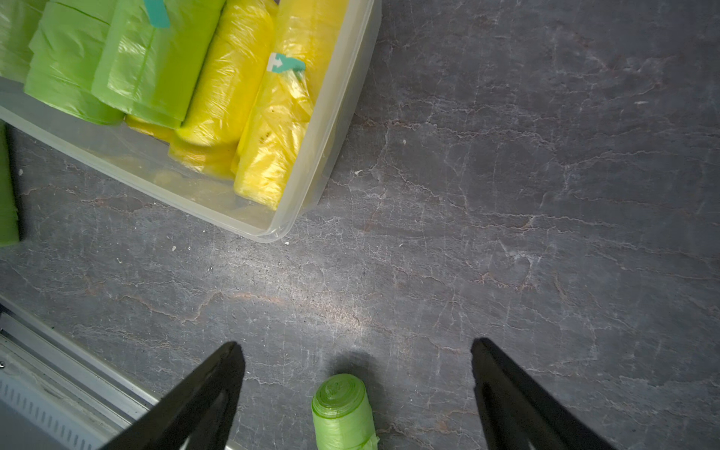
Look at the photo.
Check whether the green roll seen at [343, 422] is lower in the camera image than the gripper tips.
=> Yes
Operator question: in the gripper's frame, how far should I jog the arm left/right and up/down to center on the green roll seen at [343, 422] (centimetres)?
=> 1.0 centimetres left; 14.0 centimetres down
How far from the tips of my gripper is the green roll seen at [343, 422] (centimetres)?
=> About 14.8 centimetres
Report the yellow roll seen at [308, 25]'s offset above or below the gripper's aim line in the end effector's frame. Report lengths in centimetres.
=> 11.4 centimetres up
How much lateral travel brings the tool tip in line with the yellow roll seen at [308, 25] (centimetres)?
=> 2.7 centimetres left
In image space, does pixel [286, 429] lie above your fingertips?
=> No
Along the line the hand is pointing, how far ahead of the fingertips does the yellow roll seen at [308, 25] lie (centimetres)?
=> About 10.7 centimetres
